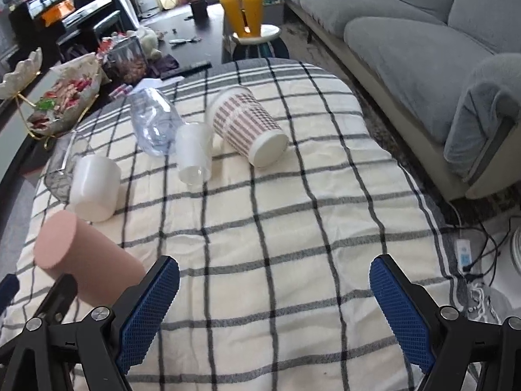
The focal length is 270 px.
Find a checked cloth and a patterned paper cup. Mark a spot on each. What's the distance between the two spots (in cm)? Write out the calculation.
Checked cloth: at (276, 348), depth ≈ 19.2 cm
Patterned paper cup: at (235, 114), depth ≈ 29.3 cm
Offset across the image ≈ 22.1 cm
Depth offset = 29.3 − 19.2 = 10.1 cm
Distance = √(offset across the image² + depth offset²) = √(22.1² + 10.1²) = 24.3 cm
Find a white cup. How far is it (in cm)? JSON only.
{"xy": [94, 190], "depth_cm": 26.2}
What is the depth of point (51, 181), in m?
0.274
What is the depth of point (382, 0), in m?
1.094
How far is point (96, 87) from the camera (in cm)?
57.4
